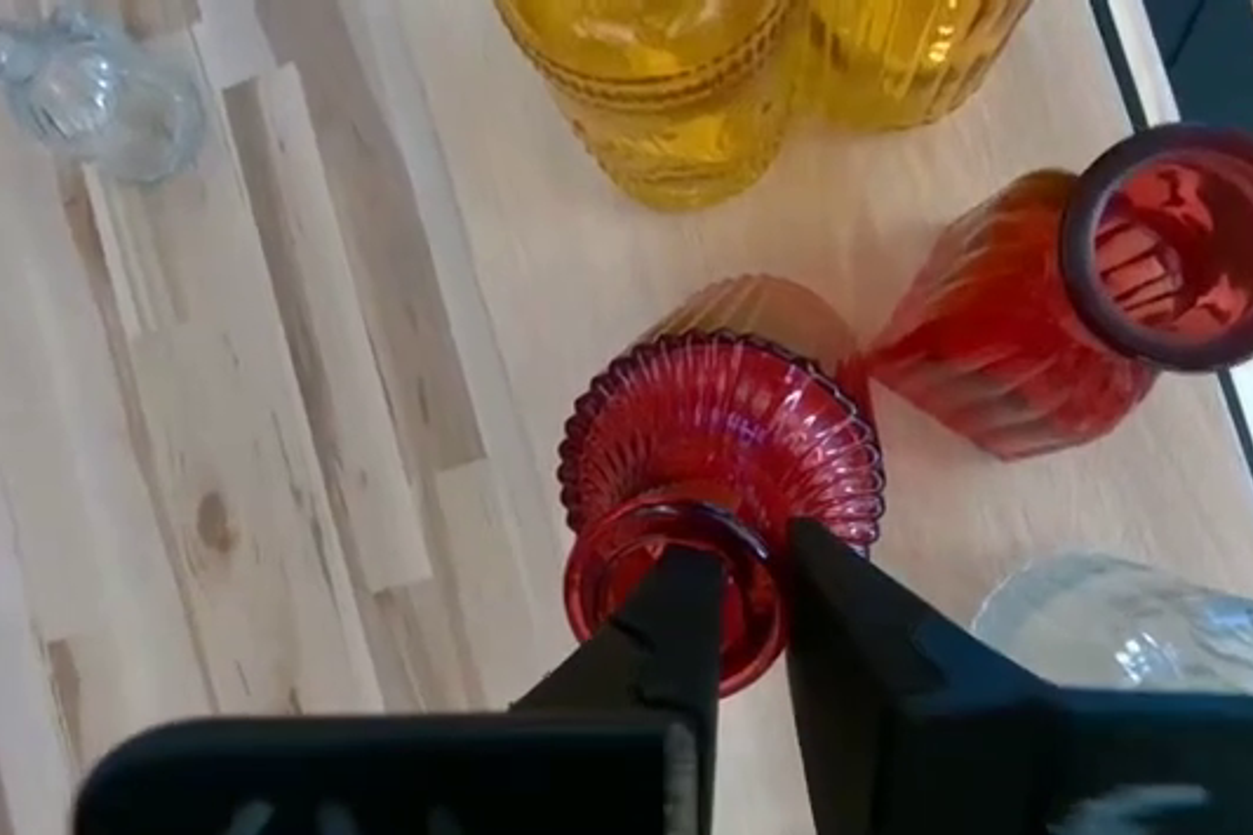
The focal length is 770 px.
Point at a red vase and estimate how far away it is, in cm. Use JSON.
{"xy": [1124, 271], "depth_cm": 13.1}
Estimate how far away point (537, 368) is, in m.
0.234
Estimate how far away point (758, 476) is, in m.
0.110
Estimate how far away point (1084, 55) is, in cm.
21.9
